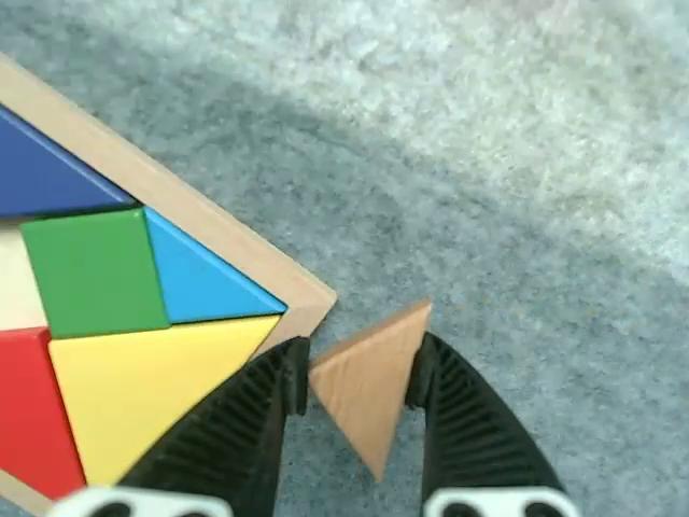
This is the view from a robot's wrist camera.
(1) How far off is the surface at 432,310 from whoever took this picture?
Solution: 149 mm
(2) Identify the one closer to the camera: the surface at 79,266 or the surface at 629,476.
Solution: The surface at 79,266
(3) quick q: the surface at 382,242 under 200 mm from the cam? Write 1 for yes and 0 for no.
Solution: 1
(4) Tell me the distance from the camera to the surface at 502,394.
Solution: 154 mm
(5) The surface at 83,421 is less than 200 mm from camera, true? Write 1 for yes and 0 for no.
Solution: 1
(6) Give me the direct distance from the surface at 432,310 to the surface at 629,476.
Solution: 87 mm
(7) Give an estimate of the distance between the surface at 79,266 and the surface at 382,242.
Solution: 87 mm
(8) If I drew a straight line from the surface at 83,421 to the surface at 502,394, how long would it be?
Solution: 129 mm
